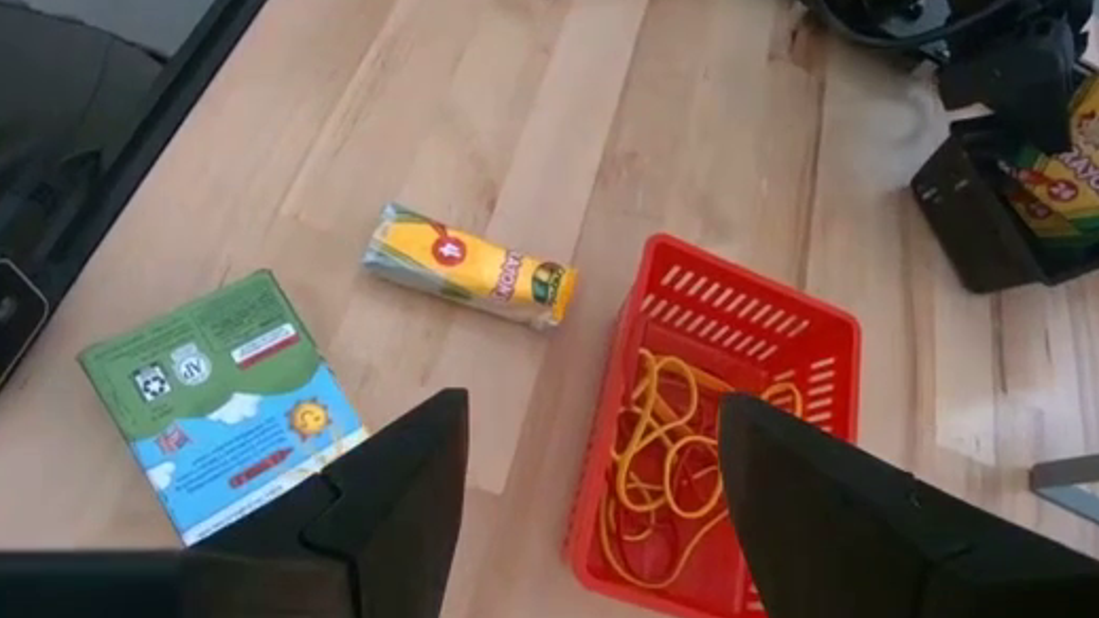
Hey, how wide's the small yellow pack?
around 1.2 inches
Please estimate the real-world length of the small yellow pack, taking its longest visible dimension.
around 3.6 inches
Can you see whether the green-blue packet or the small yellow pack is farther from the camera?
the small yellow pack
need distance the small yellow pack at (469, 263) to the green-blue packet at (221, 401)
around 4.5 inches
